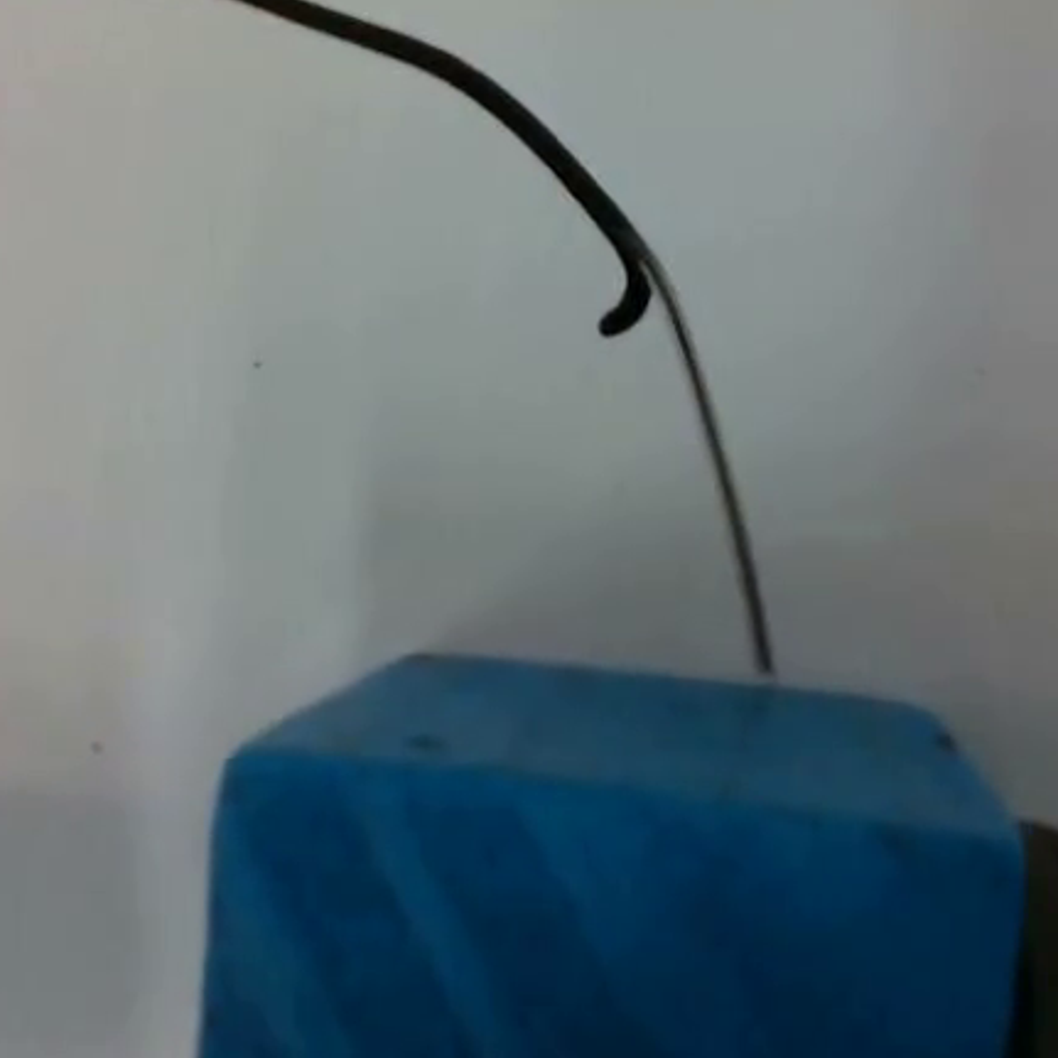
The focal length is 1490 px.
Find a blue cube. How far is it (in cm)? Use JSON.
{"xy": [617, 875], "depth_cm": 9.4}
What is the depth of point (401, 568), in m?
0.151
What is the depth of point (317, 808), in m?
0.098
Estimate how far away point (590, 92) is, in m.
0.146
